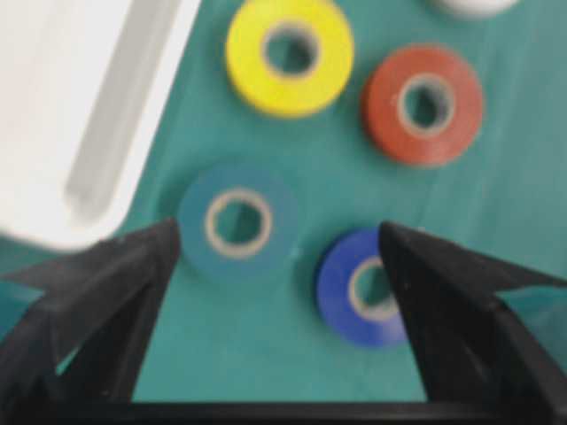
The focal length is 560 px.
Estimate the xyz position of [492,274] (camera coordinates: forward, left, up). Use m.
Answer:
(0.101, -0.039, -0.012)

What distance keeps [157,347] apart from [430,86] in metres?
0.235

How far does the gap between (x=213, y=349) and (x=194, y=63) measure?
0.175 m

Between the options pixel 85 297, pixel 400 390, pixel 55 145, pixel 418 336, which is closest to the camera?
pixel 85 297

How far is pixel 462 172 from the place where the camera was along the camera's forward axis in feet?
1.217

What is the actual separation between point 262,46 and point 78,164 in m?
0.130

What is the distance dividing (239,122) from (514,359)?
28.4cm

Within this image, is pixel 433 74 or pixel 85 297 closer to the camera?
pixel 85 297

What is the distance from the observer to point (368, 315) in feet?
1.126

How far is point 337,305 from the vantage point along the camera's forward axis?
0.339 m

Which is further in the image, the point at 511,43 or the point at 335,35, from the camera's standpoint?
the point at 511,43

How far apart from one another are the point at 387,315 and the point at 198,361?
11.9 cm

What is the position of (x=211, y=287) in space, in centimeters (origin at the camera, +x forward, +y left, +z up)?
(34.4, 3.8, -4.8)

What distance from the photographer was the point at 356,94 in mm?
360

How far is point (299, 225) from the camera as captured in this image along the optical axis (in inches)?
13.88

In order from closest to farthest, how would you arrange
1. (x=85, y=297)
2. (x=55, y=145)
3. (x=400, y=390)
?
(x=85, y=297)
(x=55, y=145)
(x=400, y=390)

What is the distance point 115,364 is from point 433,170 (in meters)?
0.289

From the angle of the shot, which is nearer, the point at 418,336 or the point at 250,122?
the point at 418,336

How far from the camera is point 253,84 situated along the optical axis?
332mm

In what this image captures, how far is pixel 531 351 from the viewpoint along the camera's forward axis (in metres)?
0.076

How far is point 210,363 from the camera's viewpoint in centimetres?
34.5

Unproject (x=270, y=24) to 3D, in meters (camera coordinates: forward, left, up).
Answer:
(0.332, 0.002, 0.109)

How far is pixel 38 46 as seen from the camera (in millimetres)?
330
